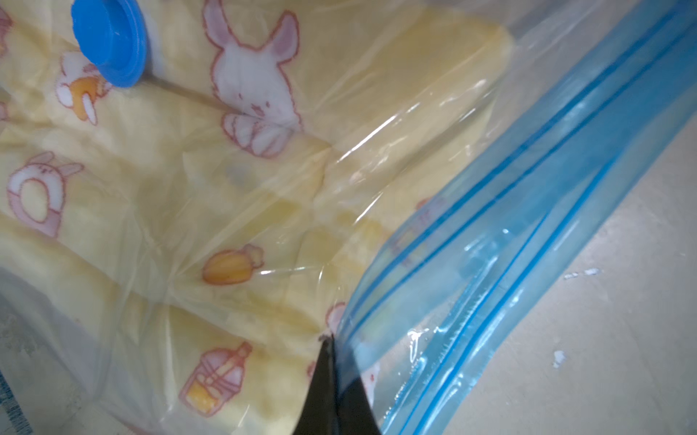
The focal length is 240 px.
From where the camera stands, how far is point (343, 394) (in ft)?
0.23

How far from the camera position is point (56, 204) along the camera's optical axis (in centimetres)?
17.7

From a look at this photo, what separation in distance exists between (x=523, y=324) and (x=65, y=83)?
34.0cm

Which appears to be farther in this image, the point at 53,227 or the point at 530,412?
the point at 53,227

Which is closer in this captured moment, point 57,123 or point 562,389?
point 562,389

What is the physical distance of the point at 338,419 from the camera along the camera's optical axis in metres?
0.06

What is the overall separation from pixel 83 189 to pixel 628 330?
0.35 m

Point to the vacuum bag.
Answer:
(396, 123)

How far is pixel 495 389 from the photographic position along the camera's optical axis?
0.15 meters

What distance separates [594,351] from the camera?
137 millimetres

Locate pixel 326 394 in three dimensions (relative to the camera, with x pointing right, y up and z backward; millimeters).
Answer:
(-4, -47, -68)

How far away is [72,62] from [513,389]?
35.6 cm

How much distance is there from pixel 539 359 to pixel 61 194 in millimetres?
338

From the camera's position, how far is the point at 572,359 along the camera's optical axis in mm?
140

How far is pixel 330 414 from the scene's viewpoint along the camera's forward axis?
63 mm

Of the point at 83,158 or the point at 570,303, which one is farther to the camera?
the point at 83,158

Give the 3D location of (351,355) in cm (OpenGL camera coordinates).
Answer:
(0.4, -5.1, -9.3)

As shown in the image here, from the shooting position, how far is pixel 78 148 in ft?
0.59
